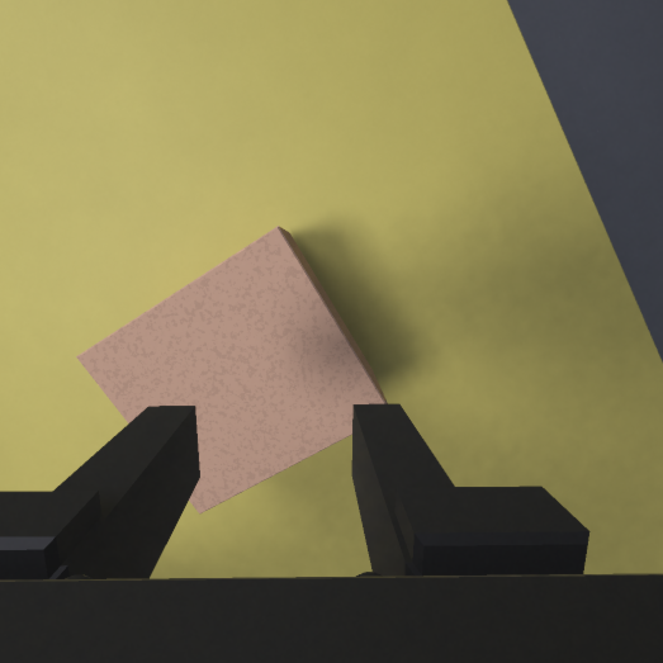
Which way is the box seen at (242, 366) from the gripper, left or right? left
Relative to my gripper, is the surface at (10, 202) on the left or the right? left
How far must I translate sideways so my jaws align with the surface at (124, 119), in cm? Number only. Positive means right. -10.7
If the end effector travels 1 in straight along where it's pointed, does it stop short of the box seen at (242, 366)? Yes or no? Yes
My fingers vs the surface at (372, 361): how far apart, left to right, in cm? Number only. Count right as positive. 5.7
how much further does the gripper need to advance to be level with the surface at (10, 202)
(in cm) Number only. 13.6
